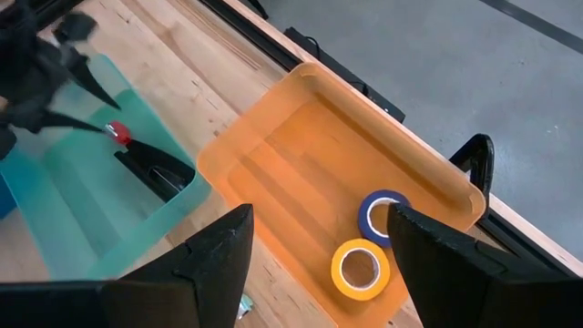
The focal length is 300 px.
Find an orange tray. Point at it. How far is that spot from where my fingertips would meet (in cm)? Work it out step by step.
Where the fingertips would meet: pixel (325, 214), depth: about 10.9 cm
Orange tray: pixel (301, 145), depth: about 39.2 cm
Ahead = object depth - fingertip depth = 39.2 - 10.9 = 28.3 cm
Right of the fingertips: about -0.5 cm
Down from the fingertips: about -4.4 cm
Distance = sqrt(ahead^2 + right^2 + down^2) = sqrt(28.3^2 + (-0.5)^2 + (-4.4)^2) = 28.6 cm
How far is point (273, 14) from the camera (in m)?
1.616
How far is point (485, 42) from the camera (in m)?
1.405
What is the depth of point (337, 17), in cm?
156.0
